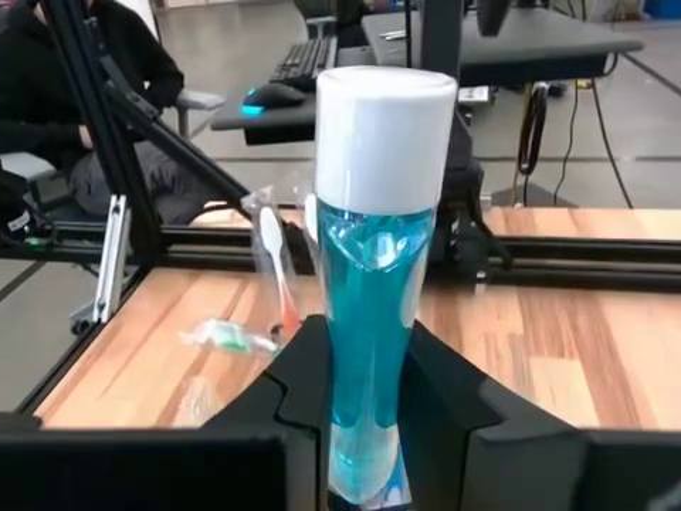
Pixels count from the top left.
**Question:** In this picture, how far from the camera is the white cap at column 382, row 128 (centimeters)?
**Answer:** The camera is 6.7 cm from the white cap at column 382, row 128.

**Question:** What's the distance to point column 81, row 51 from the camera position (centimeters)?
**Answer:** 45.0 cm, roughly.

**Question:** From where this photo was taken, how far away is point column 389, row 186 (centimeters)?
**Answer:** About 7.1 cm.

**Question:** i need the depth for point column 663, row 176
(in centimeters)
**Answer:** It's about 246.4 cm away.

**Question:** Camera distance of point column 224, row 26 (centimeters)?
**Answer:** 496.3 cm or so.

**Question:** Okay, how far behind point column 573, row 213 does point column 610, row 156 sit (centimeters)?
**Answer:** About 197.4 cm.

**Question:** Guess how far point column 229, row 416 is from the lens. (in centimeters)
**Answer:** It's about 6.1 cm away.

